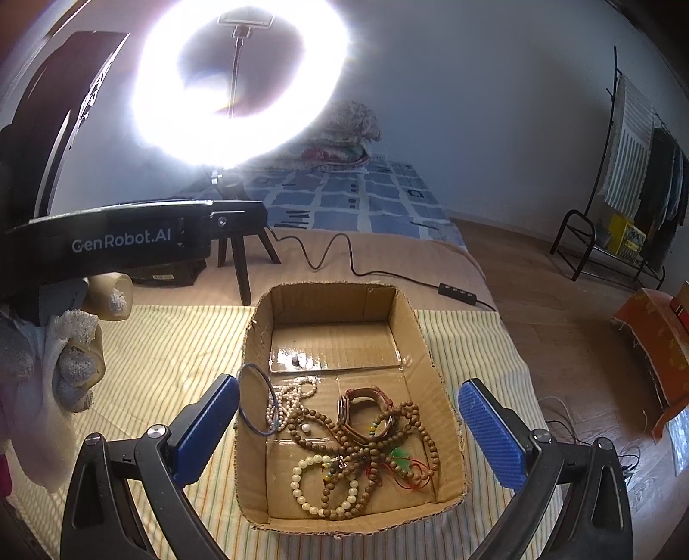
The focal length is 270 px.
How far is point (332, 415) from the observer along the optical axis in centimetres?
25.6

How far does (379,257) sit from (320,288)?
214 mm

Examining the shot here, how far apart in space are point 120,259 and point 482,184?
185.8cm

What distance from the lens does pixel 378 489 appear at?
195mm

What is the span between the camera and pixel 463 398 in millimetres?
103

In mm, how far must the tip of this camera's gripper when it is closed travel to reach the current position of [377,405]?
162

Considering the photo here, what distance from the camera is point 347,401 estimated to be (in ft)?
0.803

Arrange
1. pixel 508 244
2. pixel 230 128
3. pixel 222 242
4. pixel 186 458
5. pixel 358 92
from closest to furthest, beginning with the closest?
pixel 186 458 → pixel 230 128 → pixel 222 242 → pixel 358 92 → pixel 508 244

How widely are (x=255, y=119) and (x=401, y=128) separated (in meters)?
1.372

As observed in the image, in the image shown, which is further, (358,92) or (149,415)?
(358,92)

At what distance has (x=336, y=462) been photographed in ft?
0.672

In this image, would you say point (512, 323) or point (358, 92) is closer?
point (512, 323)

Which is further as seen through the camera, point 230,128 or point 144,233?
point 230,128

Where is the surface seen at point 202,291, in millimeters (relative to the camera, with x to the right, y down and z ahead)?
(-239, -12, 396)

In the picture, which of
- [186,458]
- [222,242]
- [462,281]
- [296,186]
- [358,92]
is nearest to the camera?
[186,458]

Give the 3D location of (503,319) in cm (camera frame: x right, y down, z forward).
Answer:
(61.0, 7.9, 90.3)

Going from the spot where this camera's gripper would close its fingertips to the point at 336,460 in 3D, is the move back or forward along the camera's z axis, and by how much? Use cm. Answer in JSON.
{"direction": "forward", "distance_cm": 8.0}

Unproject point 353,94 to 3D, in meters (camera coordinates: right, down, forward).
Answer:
(0.040, -1.164, 1.185)

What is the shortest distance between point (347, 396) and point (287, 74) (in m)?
0.371

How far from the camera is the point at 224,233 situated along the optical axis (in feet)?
0.381

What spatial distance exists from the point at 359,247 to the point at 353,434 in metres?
0.382

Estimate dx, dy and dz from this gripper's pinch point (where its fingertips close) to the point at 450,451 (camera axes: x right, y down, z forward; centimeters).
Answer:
(8.9, 9.6, 6.1)

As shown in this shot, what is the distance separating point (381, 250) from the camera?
1.717ft

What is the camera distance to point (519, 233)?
1615 millimetres

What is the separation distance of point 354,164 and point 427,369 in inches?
39.94

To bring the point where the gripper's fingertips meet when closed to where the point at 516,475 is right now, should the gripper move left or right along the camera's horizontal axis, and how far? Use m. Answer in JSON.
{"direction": "right", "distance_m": 0.051}

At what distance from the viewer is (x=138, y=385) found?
0.245m
